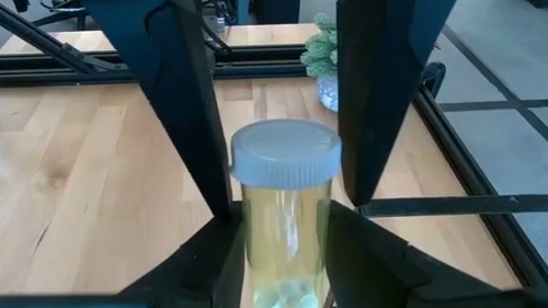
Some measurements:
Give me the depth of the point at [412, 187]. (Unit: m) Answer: 0.432
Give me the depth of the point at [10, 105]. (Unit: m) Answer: 0.525
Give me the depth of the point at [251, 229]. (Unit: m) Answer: 0.095
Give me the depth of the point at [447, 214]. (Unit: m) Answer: 0.186
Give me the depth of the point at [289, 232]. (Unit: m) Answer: 0.091
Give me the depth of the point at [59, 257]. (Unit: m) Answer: 0.347
